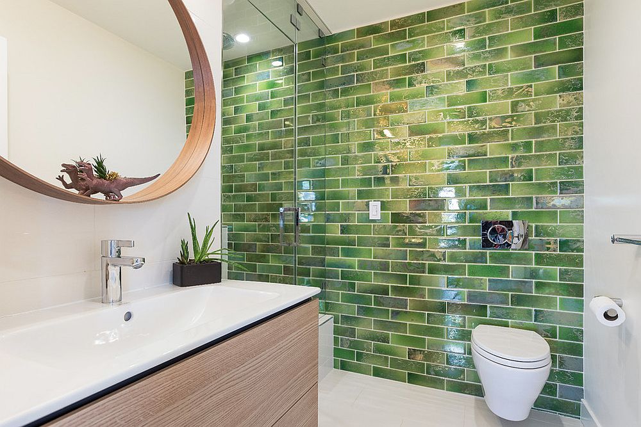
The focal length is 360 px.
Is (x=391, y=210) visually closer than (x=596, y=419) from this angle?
No

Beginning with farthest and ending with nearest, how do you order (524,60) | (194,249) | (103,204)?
1. (524,60)
2. (194,249)
3. (103,204)

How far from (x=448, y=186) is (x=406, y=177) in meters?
0.28

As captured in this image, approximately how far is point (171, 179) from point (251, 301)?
568mm

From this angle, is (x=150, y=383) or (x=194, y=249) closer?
(x=150, y=383)

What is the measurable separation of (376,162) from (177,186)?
1540 mm

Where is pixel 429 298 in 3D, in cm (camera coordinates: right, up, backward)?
(73, -57, -242)

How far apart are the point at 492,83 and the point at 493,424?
2002 millimetres

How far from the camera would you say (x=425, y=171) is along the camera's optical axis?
2.42m

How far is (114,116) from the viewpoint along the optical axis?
121cm

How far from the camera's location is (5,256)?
0.94 meters

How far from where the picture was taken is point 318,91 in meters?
2.68

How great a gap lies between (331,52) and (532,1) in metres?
1.33

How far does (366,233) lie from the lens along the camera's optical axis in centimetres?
262

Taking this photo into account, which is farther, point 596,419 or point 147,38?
point 596,419

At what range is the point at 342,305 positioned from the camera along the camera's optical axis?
2.69 m

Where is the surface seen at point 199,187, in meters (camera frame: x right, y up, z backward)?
(-0.53, 0.11, -1.59)

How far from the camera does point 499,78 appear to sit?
7.40 feet

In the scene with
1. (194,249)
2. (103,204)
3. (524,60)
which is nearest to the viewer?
(103,204)

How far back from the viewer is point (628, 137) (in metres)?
1.54

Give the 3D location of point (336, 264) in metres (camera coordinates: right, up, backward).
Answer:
(0.12, -0.39, -2.72)

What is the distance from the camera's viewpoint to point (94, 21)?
3.75ft

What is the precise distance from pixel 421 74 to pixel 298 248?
4.73 feet
